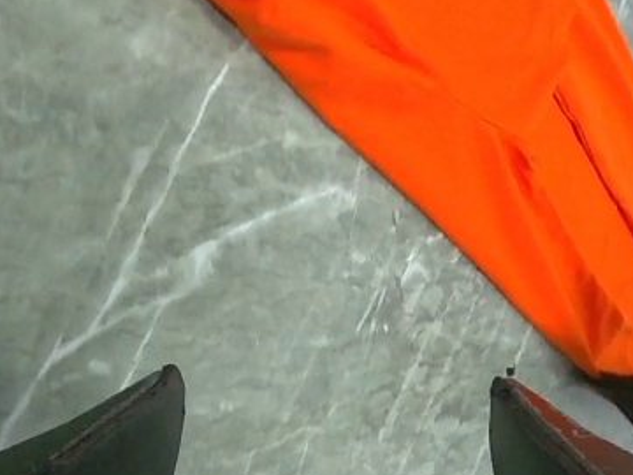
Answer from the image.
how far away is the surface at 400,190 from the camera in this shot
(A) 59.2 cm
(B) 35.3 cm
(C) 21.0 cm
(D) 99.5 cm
(B)

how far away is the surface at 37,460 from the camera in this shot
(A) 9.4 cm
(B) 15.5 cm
(A)

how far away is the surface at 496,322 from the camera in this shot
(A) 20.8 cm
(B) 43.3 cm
(B)

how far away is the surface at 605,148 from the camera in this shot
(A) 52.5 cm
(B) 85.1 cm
(A)

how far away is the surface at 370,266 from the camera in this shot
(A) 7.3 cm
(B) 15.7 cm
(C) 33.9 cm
(C)

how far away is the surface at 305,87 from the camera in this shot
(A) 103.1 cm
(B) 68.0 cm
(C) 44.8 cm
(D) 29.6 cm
(D)

